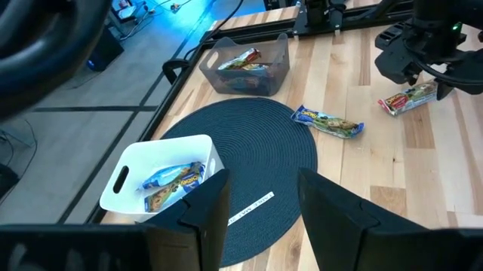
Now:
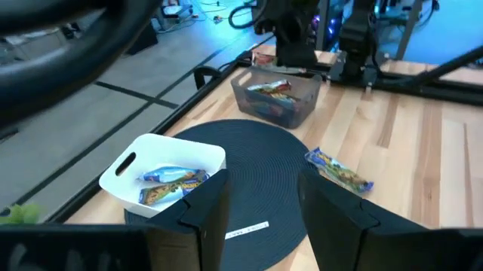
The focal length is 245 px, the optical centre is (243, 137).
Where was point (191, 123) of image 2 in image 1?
[174, 119]
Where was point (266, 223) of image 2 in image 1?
[271, 194]
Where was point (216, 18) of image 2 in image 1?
[173, 7]
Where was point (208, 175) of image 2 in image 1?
[204, 166]
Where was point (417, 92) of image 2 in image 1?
[386, 20]
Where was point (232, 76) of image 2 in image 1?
[200, 61]
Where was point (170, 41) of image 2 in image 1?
[135, 45]
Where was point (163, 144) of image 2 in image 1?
[151, 149]
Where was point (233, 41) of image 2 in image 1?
[197, 24]
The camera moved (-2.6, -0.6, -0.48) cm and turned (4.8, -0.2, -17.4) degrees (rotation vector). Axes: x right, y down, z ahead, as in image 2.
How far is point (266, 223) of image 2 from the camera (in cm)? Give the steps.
Same point in image 1: (271, 194)
Lens distortion: small
With the camera's turn undone = (271, 194) rotated by (-4.8, 0.2, 17.4) degrees = (251, 222)
Shift in x = 251 - 266 = -15 px
Pixels from centre = 251 - 243 = 8 px
Depth = (focal length * move right - pixels from centre * move ahead) / shift = (245 * (-2.6) - 8 * (-0.48)) / (-15) = (-637 - (-3.84)) / (-15) = -633.16 / (-15) = 42.2 cm
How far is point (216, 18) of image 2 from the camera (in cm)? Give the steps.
Same point in image 1: (173, 7)
Lens distortion: small
With the camera's turn undone = (173, 7) rotated by (-4.8, 0.2, 17.4) degrees = (214, 18)
Shift in x = 214 - 216 = -2 px, too small to triangulate
Depth by eye: about 392.3 cm
